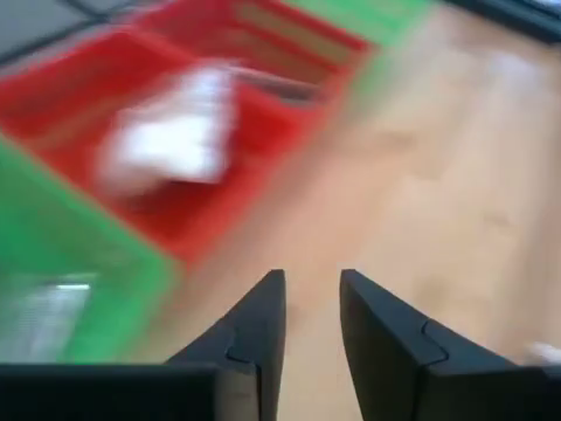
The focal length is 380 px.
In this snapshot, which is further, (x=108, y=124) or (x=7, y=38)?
(x=7, y=38)

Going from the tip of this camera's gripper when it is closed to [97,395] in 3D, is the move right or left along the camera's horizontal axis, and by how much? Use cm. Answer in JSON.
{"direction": "left", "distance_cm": 2.7}

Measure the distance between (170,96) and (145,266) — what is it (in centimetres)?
11.4

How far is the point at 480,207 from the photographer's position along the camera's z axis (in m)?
0.277

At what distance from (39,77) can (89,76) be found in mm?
33

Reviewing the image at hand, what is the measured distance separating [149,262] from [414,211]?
187 mm

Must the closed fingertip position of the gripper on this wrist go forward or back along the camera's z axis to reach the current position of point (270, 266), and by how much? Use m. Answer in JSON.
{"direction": "forward", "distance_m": 0.117}

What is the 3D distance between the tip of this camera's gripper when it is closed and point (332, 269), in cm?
12.3

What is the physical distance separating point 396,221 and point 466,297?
0.064 metres

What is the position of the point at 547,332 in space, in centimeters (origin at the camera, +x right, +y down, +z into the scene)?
(16.1, 7.4, 22.4)

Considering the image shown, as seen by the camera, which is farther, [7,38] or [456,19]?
[7,38]

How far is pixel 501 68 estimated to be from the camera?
40.5cm

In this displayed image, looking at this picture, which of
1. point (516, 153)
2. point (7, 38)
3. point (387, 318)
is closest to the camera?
point (387, 318)

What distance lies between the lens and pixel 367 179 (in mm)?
279

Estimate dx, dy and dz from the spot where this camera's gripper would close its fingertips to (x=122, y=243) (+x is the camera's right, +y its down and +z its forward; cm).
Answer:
(-7.8, -0.6, 5.1)

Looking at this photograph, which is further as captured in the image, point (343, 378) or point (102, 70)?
point (102, 70)

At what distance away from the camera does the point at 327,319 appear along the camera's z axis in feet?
0.691

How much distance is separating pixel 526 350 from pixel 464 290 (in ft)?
0.149

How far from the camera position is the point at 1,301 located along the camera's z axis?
18.8 centimetres

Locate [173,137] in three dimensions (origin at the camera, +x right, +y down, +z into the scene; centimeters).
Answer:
(-5.8, -3.9, 20.6)

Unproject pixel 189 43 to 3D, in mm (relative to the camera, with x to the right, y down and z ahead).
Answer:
(-76, -139, 318)

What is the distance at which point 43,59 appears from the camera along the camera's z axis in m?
0.223

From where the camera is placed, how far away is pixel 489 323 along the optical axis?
0.223m

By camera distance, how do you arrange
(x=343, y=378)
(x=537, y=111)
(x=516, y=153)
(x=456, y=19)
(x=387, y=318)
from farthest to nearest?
(x=456, y=19)
(x=537, y=111)
(x=516, y=153)
(x=343, y=378)
(x=387, y=318)

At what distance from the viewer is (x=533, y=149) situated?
32.9 cm

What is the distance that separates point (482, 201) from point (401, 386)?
0.840 feet

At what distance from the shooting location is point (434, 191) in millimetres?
281
